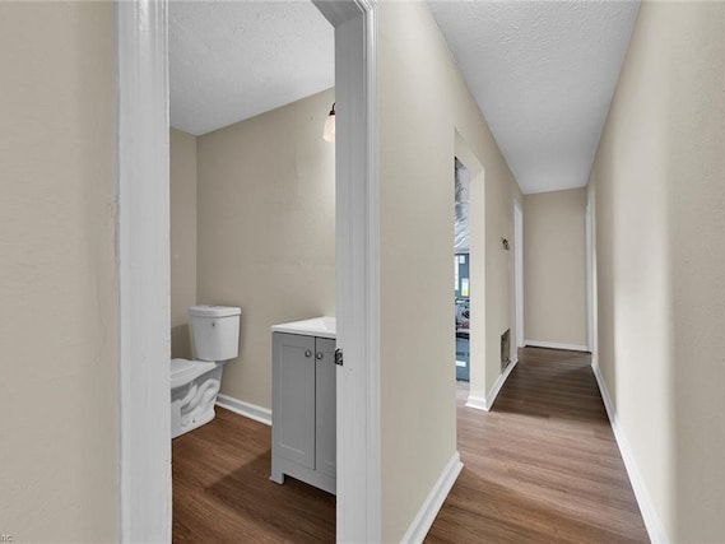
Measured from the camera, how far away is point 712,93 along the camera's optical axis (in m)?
0.90

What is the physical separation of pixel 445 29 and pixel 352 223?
1357mm

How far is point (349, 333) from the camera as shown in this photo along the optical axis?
1162 mm

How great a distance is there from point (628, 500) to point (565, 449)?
52 centimetres

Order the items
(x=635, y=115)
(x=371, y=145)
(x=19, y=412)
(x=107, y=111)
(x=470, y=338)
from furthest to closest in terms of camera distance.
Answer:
(x=470, y=338)
(x=635, y=115)
(x=371, y=145)
(x=107, y=111)
(x=19, y=412)

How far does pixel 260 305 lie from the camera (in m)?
2.71

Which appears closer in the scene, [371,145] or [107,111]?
[107,111]

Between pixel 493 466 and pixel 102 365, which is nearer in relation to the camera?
pixel 102 365

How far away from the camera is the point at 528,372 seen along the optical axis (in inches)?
156

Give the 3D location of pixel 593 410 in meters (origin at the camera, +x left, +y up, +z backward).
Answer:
(-1.91, -1.15, -2.83)

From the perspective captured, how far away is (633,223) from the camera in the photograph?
181 centimetres

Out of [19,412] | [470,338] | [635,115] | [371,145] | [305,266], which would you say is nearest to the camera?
[19,412]

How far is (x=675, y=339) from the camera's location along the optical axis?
1182 mm

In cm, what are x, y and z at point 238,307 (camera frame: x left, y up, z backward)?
(97, -28, -281)

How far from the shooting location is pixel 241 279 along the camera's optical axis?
2.82 m

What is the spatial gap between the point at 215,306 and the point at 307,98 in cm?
176

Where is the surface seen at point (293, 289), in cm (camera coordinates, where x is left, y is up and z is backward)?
(49, -13, -253)

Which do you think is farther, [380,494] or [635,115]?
[635,115]

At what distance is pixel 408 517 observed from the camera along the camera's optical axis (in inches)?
55.4

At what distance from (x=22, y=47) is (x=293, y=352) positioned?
1569 mm

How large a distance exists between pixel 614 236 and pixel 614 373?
104 centimetres

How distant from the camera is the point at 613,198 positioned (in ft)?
8.00

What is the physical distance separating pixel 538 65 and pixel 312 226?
1707mm
